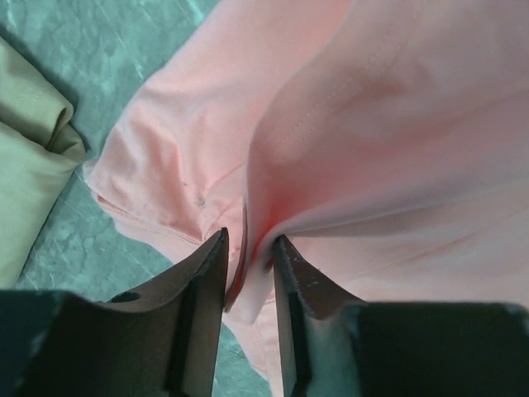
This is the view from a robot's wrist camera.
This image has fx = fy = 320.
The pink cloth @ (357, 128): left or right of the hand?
Right
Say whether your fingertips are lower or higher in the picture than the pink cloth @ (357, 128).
Lower
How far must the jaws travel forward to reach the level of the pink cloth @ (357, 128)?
1.1 inches
